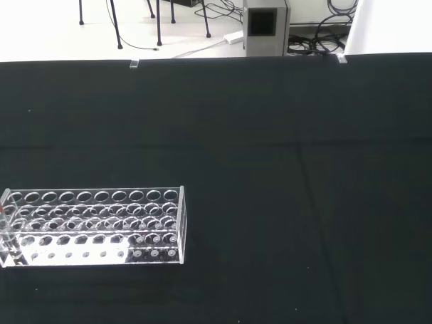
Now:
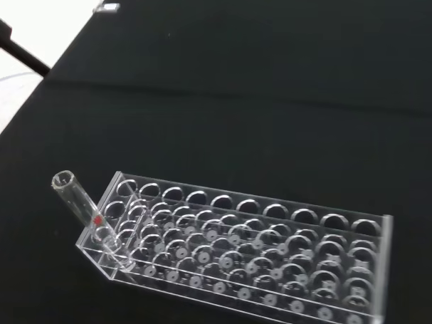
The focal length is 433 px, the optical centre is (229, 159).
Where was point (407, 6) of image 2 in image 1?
[197, 88]
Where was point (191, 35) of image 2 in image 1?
[48, 110]
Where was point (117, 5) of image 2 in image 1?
out of view
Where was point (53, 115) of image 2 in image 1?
out of view
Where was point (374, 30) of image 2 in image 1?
[178, 102]
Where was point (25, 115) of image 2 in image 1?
out of view
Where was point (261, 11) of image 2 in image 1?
[101, 93]
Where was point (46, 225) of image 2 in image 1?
out of view
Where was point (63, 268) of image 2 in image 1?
out of view
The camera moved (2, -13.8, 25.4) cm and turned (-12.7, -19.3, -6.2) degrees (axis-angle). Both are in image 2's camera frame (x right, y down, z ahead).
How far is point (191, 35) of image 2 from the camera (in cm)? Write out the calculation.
Same point in image 1: (48, 110)
Lens distortion: small
Corrected for the turn = (48, 110) rotated by (12.7, 19.3, 6.2) degrees = (210, 4)
Disparity in y = 4 - 35 = -31 px
Pixels from centre = 4 - 159 = -155 px
Depth = (focal length · move down - pixels from centre · move ahead) / disparity = (433 · (-13.8) - (-155) · 25.4) / (-31) = (-5975.4 - (-3937)) / (-31) = -2038.4 / (-31) = 65.8 cm
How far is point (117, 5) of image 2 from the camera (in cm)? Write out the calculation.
Same point in image 1: out of view, so can't triangulate
Estimated depth ≈ 76.1 cm
